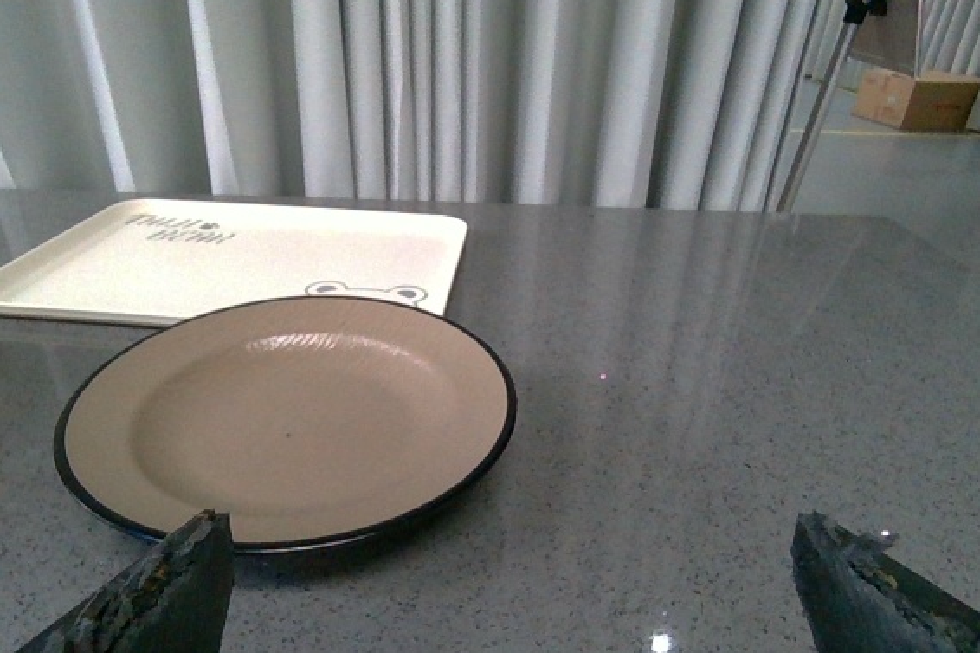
the brown plate at (x=284, y=414) along-axis offset from the gripper tips = 0.249 meters
